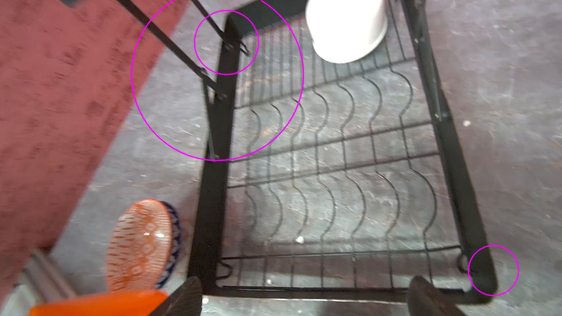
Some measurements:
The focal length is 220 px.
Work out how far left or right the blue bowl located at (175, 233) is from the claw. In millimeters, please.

Left 156 mm

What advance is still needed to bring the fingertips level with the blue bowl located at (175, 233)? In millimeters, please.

151 mm

